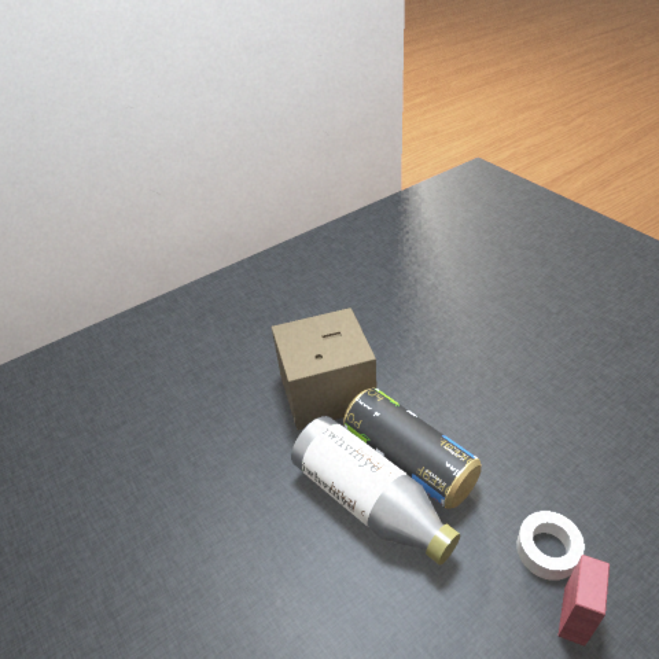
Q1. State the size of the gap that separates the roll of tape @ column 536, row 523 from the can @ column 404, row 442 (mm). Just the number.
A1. 54

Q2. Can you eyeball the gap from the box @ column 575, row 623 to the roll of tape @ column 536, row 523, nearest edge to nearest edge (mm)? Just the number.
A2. 8

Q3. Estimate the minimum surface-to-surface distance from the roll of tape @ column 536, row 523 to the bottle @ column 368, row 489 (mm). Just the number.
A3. 52

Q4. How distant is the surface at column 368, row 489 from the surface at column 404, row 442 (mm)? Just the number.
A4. 60

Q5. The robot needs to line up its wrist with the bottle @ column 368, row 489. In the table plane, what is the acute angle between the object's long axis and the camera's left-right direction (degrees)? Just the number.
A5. 45

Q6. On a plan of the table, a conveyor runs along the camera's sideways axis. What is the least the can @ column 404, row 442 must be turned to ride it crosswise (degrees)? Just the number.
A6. 40

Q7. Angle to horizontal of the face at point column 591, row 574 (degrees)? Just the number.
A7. 0

